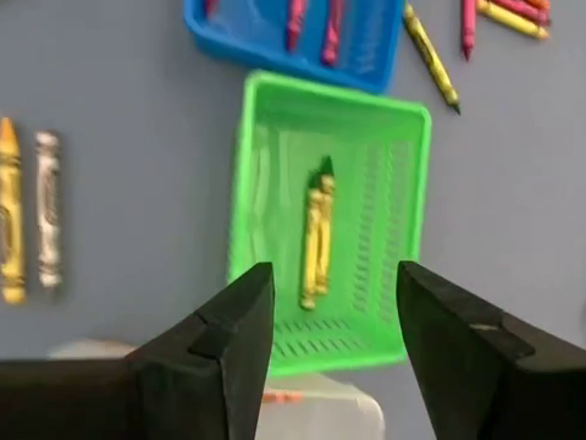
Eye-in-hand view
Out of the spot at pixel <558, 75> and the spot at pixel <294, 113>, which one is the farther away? The spot at pixel <558, 75>.
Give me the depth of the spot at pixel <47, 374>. 3.6 centimeters.
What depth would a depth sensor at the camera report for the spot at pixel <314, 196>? 26.0 centimeters.
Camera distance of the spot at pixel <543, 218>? 36.2 centimeters.
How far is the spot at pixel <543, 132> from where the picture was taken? 35.3 centimeters.
